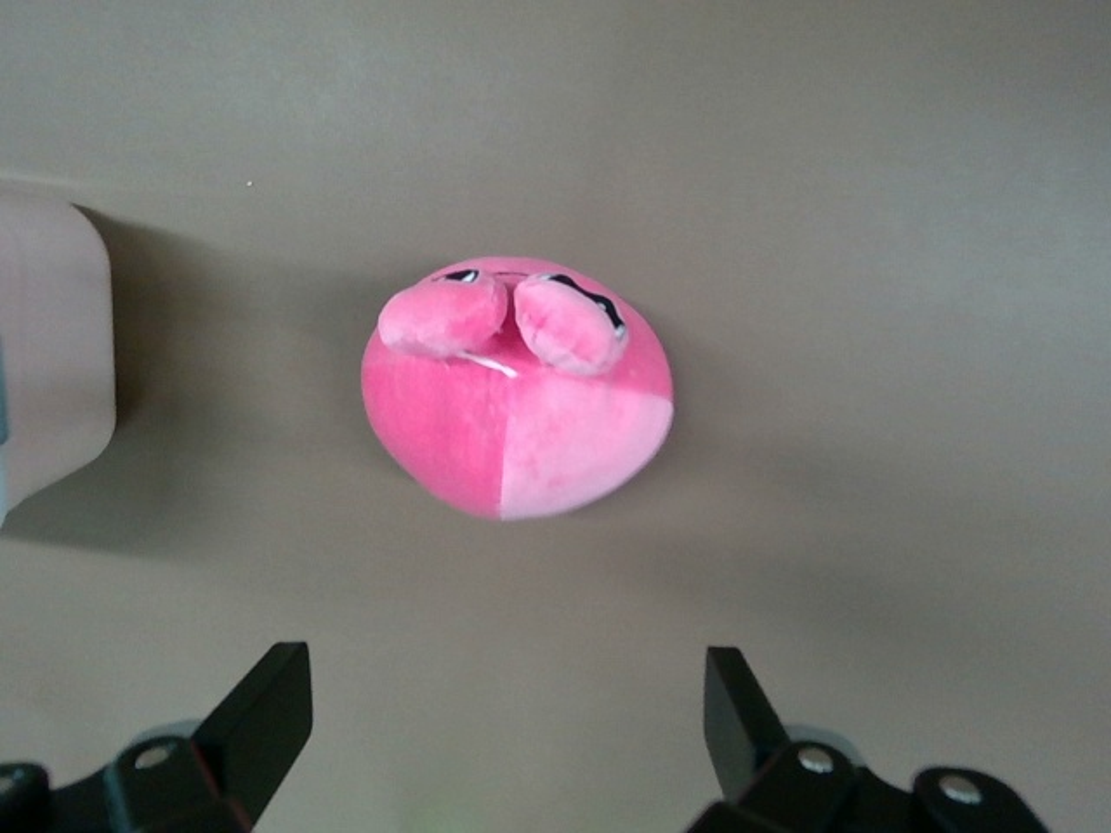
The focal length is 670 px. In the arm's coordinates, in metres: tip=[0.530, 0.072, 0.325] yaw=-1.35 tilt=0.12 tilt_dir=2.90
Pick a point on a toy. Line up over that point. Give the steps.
Toy: pixel (518, 382)
Where the gripper would land: (555, 450)
Gap right in the image: about -0.017 m
Gap up in the image: about 0.038 m
Image right, in the arm's axes = (cos(yaw), sin(yaw)) = (cos(-1.35), sin(-1.35)) = (0.219, -0.976)
Image up, in the arm's axes = (-sin(yaw), cos(yaw)) = (0.976, 0.219)
Move = gap right * image right + gap up * image up = -0.017 * (0.219, -0.976) + 0.038 * (0.976, 0.219) = (0.033, 0.025) m
Goal = tip + move = (0.530, 0.072) + (0.033, 0.025) = (0.563, 0.097) m
Length of the move = sqrt(0.033^2 + 0.025^2) = 0.041 m
Already lined up (within 0.02 m)? 0.041 >= 0.02, so no
